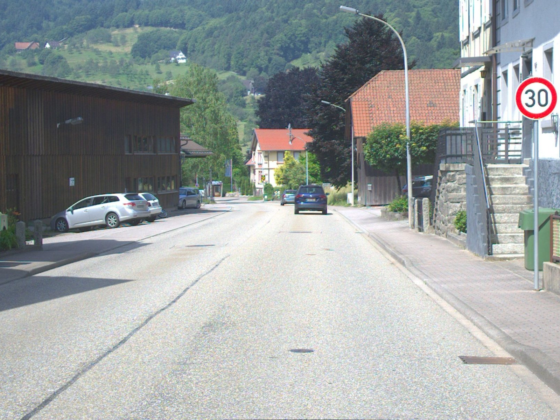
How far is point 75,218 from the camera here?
2097 inches

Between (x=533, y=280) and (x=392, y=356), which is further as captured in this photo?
(x=533, y=280)

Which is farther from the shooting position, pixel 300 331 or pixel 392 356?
pixel 300 331

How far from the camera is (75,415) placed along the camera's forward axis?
25.7ft

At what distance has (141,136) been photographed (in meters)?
68.5

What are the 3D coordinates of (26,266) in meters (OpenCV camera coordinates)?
(-4.86, 1.07, 23.07)

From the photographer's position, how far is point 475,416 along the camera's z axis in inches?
321

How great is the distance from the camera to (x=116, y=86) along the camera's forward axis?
61.4 meters

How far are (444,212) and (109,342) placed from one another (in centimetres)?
2369

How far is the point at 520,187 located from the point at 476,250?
1.95 meters

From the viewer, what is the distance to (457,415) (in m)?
8.12

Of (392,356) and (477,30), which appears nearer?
(392,356)

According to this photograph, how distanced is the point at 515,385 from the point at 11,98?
4510 centimetres

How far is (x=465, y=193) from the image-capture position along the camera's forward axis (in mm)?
31290

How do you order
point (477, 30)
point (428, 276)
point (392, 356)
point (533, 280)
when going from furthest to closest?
point (477, 30) → point (428, 276) → point (533, 280) → point (392, 356)

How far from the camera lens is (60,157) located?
57213 millimetres

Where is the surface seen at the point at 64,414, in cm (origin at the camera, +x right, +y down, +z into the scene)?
(-143, 135, 797)

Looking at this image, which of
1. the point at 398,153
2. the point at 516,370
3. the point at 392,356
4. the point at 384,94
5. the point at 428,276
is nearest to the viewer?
the point at 516,370

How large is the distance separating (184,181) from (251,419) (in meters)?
69.0

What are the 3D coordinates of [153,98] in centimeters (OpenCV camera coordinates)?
(-729, -640, 6914)

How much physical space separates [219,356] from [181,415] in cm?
278

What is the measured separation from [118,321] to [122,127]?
52501 mm

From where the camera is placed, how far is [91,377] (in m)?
9.46
